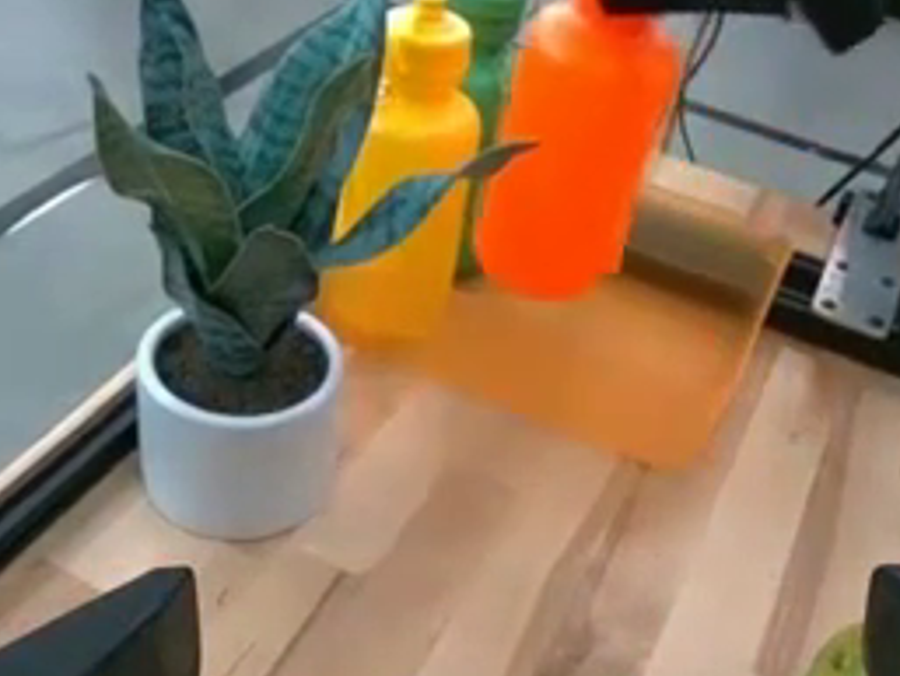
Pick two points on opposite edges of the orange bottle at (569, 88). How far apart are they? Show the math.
True span ≈ 6.9 cm
Edges: (516, 70), (662, 119)
Apparent span = √((662 − 516)² + (119 − 70)²) = 154 px
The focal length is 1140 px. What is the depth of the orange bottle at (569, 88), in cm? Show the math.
Distance = focal length × true span ÷ apparent span = 1140 × 6.9 ÷ 154 = 51.1 cm
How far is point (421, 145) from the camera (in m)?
0.59
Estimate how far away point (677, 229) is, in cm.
74.6
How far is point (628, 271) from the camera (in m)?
0.75
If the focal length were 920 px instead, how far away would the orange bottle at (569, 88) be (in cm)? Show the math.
Distance = focal length × true span ÷ apparent span = 920 × 6.9 ÷ 154 = 41.2 cm
